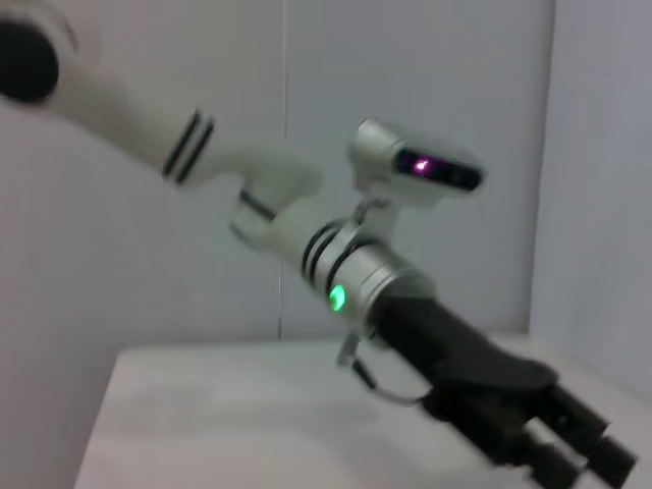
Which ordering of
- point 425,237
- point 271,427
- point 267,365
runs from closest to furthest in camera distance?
1. point 271,427
2. point 267,365
3. point 425,237

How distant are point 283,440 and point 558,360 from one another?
40.7 cm

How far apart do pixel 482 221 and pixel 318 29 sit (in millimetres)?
343

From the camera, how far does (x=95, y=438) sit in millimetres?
536

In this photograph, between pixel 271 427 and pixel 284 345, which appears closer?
pixel 271 427

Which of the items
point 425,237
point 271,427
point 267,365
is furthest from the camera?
point 425,237

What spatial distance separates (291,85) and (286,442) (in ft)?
1.43

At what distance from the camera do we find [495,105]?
2.763ft

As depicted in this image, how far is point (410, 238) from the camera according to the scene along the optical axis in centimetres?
84.7

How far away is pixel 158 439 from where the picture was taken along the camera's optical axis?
0.54 metres

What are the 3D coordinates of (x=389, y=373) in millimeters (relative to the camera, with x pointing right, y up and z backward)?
(64, -143, -697)

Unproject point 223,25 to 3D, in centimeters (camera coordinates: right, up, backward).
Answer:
(-12.9, 26.1, -73.3)

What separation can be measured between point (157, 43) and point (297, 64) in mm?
167

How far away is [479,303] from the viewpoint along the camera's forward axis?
2.921ft

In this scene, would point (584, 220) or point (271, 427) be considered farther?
point (584, 220)

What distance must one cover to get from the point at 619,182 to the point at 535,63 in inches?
8.39

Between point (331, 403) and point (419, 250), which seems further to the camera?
point (419, 250)

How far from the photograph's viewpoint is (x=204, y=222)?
2.528ft

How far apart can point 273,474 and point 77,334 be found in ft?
1.23

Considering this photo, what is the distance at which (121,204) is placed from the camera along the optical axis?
2.434 ft

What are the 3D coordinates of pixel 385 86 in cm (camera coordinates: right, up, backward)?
(6.8, 20.8, -79.9)

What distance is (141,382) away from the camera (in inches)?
25.25

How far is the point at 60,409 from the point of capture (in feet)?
2.51
